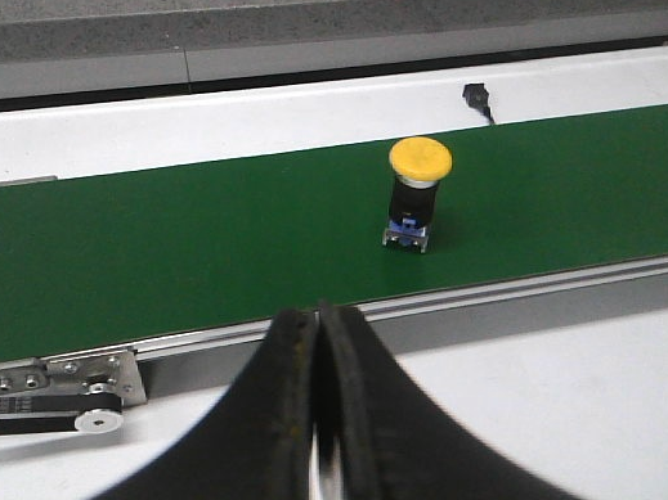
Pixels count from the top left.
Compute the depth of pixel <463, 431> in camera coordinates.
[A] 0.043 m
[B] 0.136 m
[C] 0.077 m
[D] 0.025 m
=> [C]
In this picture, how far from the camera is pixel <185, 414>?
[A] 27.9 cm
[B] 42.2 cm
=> [B]
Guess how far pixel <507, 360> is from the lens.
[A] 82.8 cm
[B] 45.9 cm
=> [B]
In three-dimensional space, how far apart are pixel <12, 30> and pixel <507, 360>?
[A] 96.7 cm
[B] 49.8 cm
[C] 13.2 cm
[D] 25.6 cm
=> [B]
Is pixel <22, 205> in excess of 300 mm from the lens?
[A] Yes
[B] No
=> [A]
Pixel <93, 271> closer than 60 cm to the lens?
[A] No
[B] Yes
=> [B]
